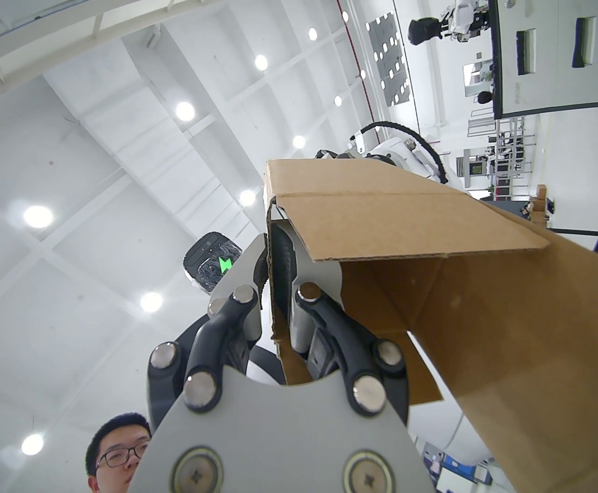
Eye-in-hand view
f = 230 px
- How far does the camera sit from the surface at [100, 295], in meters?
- 3.37 meters
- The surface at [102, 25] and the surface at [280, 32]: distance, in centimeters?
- 312 centimeters
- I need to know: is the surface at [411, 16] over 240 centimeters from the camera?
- yes
